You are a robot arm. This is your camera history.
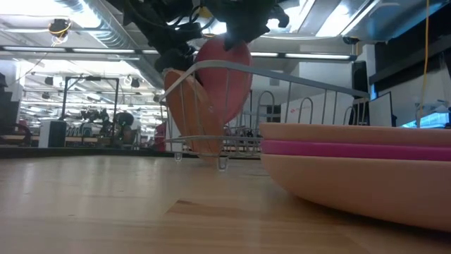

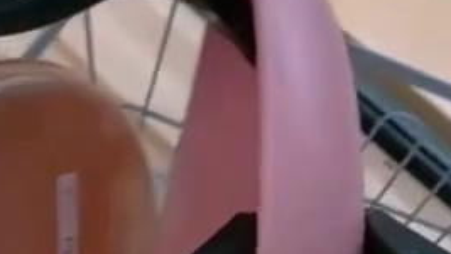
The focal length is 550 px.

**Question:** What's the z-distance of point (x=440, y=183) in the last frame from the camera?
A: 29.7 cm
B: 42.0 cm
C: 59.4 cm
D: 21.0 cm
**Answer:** B

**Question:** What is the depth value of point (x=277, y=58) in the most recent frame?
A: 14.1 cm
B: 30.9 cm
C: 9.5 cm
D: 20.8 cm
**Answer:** C

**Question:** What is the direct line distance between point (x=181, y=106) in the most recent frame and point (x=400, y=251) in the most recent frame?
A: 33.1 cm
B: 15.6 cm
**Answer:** A

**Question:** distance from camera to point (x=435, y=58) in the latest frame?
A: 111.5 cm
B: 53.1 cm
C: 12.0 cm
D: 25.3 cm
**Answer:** B

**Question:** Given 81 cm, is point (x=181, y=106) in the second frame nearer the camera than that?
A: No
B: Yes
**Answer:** B

